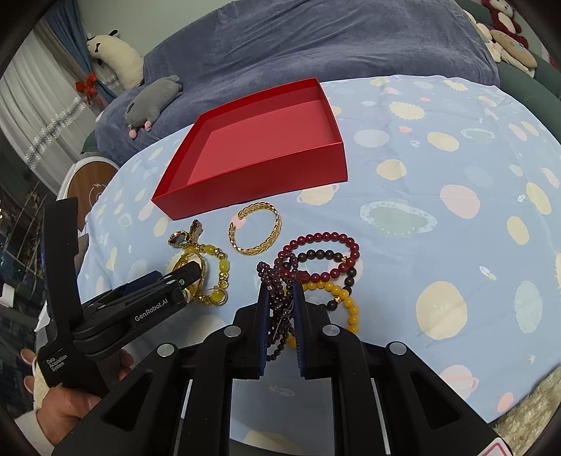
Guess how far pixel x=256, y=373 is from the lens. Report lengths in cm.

6.1 centimeters

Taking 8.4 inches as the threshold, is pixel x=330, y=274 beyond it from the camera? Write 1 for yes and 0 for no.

0

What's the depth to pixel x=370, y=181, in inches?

8.3 inches

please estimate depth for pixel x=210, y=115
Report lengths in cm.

37.3 centimeters

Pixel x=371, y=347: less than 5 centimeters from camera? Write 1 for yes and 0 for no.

0

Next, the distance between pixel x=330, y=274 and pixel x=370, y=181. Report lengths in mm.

113 millimeters

